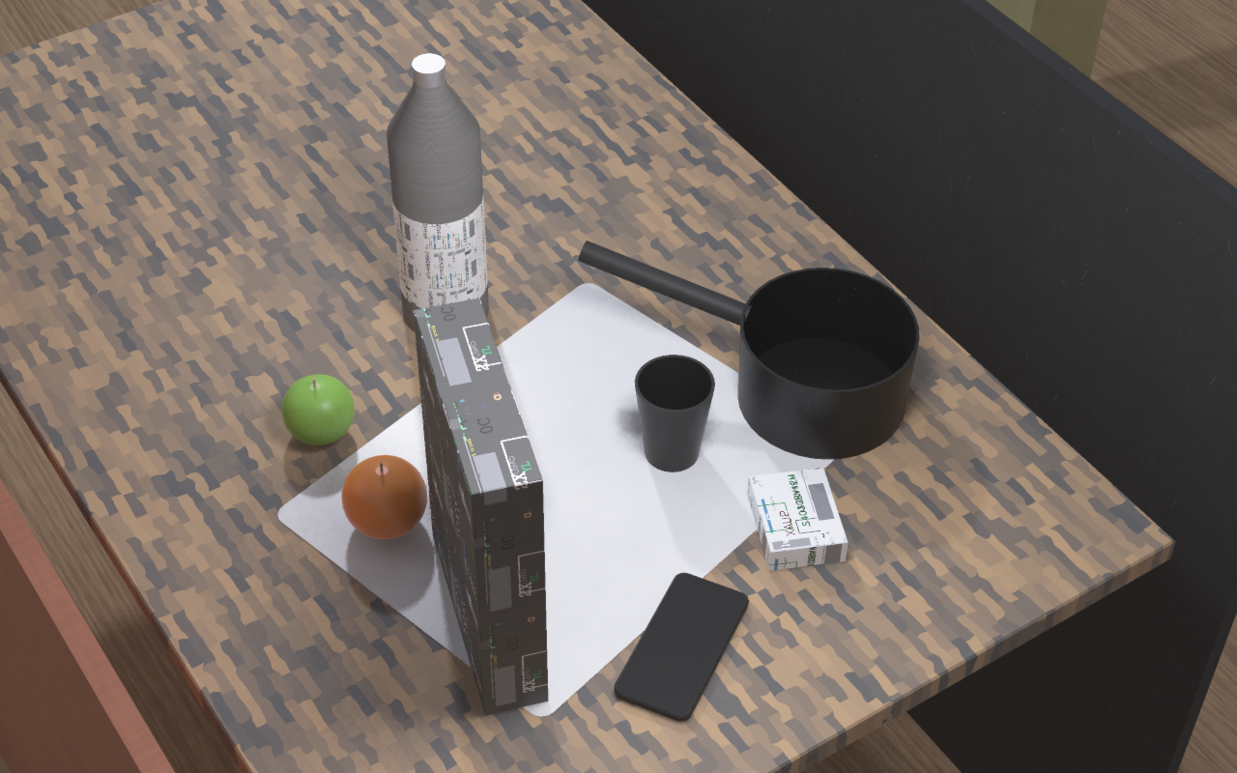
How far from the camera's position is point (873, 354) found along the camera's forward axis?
2019 millimetres

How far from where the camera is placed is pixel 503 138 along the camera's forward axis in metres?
2.260

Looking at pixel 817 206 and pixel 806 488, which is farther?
pixel 817 206

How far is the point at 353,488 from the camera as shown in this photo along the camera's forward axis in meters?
1.811

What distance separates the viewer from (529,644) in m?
1.660

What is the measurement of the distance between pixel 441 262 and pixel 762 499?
1.288ft

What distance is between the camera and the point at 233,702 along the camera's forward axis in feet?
5.652

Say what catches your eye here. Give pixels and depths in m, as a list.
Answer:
- cup [674,410]: 1.837 m
- pot [807,349]: 2.023 m

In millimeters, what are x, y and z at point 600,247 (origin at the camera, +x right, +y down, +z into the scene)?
(-17, -134, 1949)

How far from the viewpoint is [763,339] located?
2006mm

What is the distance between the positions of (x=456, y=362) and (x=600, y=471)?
13.36 inches

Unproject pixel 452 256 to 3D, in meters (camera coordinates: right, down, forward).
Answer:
(-0.161, -0.126, 1.955)

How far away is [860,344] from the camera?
2.023 m

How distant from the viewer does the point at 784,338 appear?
2025 mm

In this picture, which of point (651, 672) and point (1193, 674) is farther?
point (1193, 674)

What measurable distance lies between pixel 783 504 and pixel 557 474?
219 mm

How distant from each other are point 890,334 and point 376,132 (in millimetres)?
652

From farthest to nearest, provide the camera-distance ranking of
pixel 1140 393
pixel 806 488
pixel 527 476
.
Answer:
pixel 1140 393
pixel 806 488
pixel 527 476
